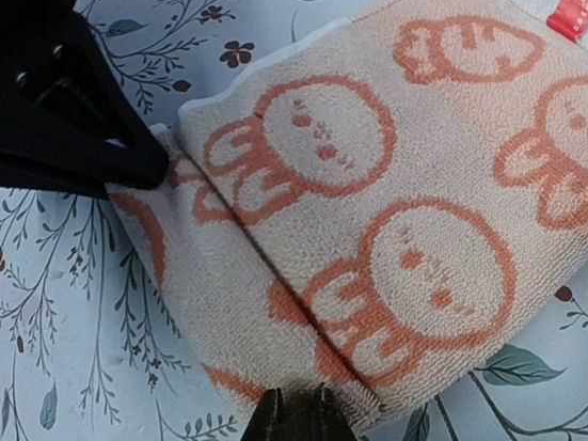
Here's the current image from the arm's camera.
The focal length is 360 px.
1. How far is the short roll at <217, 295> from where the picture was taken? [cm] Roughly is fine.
11 cm
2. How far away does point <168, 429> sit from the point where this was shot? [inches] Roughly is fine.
5 in
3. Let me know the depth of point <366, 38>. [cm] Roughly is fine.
13 cm
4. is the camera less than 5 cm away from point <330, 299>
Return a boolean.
False
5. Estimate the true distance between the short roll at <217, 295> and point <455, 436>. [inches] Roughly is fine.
4 in
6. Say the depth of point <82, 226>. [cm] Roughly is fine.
14 cm
